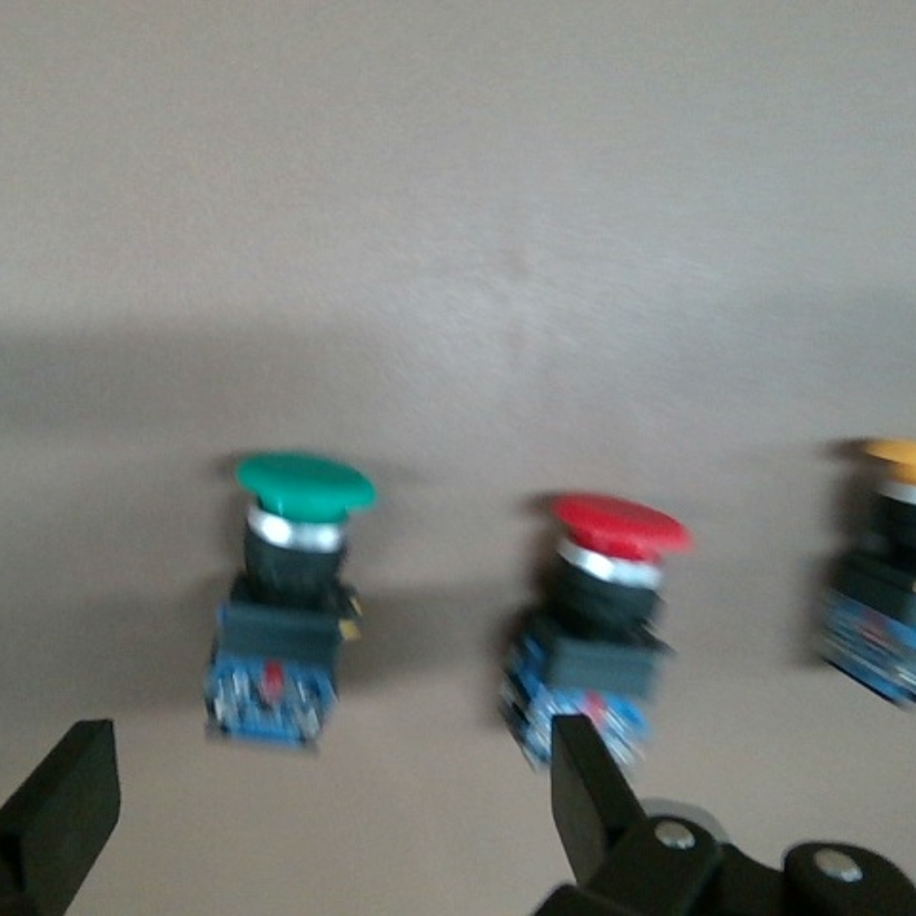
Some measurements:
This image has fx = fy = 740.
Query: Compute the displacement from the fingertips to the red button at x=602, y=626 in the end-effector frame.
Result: right: 7.4 centimeters, up: 0.6 centimeters, forward: 4.9 centimeters
